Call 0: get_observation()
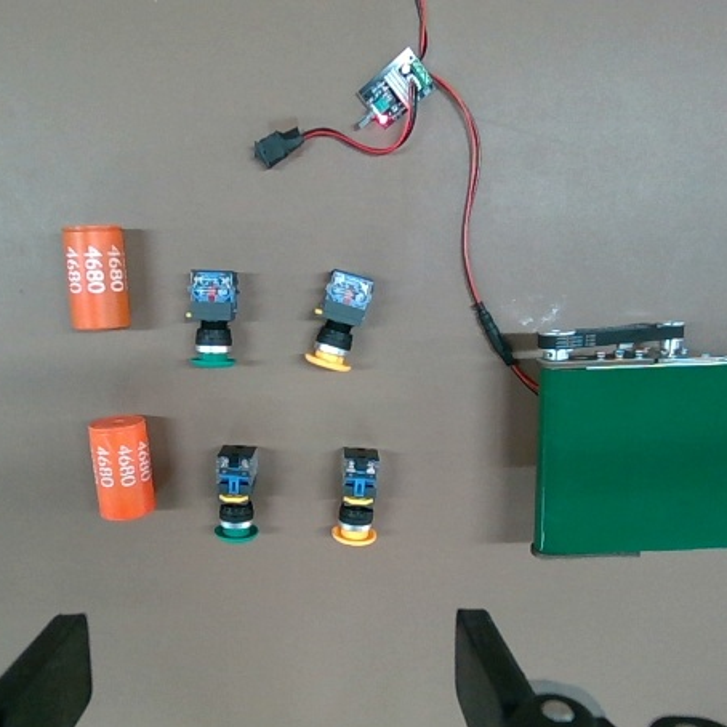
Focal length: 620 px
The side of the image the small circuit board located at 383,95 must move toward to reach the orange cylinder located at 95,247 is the left.
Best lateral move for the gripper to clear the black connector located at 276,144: right.
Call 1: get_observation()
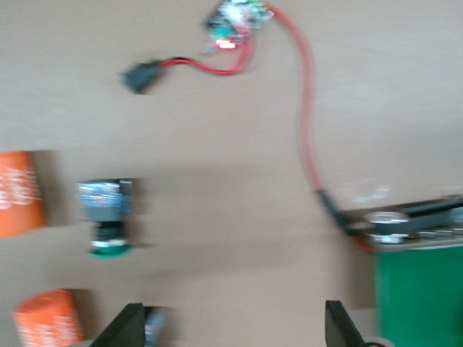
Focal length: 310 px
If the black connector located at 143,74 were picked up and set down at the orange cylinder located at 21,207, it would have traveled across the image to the left.
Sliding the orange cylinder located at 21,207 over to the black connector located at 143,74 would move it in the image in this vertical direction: up.
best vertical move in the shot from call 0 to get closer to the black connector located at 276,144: up
